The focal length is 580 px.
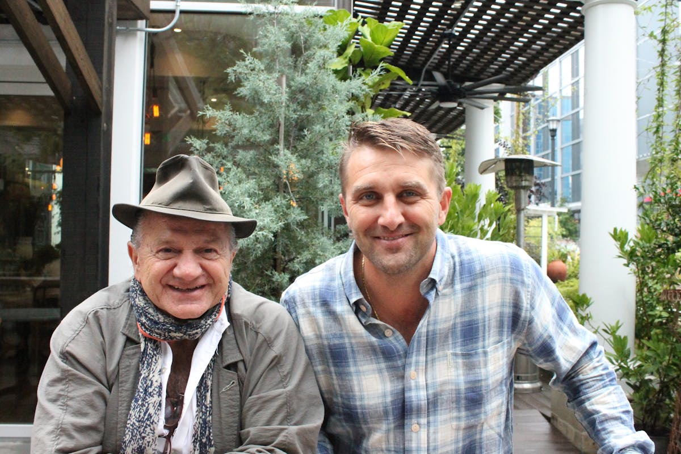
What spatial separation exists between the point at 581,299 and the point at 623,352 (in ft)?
2.04

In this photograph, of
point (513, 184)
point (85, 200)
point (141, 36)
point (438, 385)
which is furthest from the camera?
point (513, 184)

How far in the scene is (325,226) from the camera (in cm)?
392

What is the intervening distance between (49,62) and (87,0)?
0.56 metres

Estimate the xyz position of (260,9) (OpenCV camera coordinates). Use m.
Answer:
(-0.51, -1.40, 3.74)

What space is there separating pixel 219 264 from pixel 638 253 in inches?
150

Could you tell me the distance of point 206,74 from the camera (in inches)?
174

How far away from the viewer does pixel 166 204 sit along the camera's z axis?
5.27ft

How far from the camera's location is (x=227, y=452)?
1.56m

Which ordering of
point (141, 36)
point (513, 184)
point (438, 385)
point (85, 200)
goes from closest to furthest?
point (438, 385)
point (85, 200)
point (141, 36)
point (513, 184)

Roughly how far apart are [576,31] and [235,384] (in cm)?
766

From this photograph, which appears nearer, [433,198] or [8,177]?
[433,198]

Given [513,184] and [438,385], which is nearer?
[438,385]

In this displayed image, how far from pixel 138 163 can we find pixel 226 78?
2.99 ft

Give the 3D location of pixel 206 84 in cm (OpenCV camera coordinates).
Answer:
(-102, -108, 439)

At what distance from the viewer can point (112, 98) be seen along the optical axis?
372 cm

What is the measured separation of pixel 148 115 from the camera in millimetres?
4309

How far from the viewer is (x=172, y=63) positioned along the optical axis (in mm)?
4441

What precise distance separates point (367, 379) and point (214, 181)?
0.76 metres

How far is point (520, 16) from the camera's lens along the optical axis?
755 cm

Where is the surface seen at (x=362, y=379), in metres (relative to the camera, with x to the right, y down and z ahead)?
(0.06, 0.44, 1.67)

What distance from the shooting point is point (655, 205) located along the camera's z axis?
442 centimetres

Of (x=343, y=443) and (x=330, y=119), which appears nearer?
(x=343, y=443)
